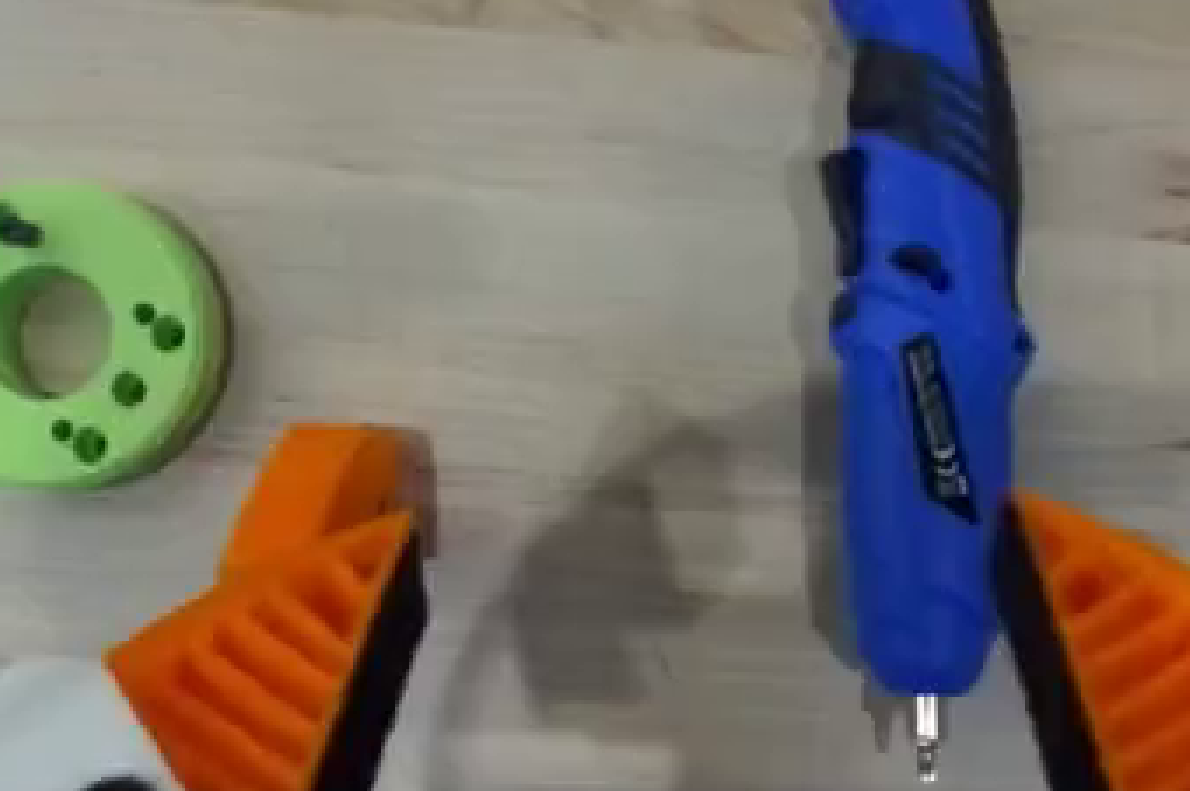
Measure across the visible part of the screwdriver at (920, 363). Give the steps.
Real span: about 5.4 cm
Endpoints: (840, 369), (1032, 356)
Span in the image = sqrt((1032 - 840)^2 + (369 - 356)^2) = 192 px
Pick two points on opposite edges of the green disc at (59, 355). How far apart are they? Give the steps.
Real span: about 8.5 cm
Endpoints: (59, 183), (59, 484)
Span in the image = 484 - 183 = 301 px
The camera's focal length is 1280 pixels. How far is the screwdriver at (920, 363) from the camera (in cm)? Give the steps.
Depth = focal length * real span / span in the image = 1280 * 5.4 / 192 = 36.0 cm
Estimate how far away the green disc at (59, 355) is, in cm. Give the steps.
Depth = focal length * real span / span in the image = 1280 * 8.5 / 301 = 36.1 cm
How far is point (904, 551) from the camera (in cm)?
33.5
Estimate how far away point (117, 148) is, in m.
0.382
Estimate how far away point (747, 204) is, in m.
0.381
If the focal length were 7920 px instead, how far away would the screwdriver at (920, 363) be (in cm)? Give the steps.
Depth = focal length * real span / span in the image = 7920 * 5.4 / 192 = 222.8 cm
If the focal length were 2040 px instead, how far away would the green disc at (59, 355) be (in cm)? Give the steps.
Depth = focal length * real span / span in the image = 2040 * 8.5 / 301 = 57.6 cm
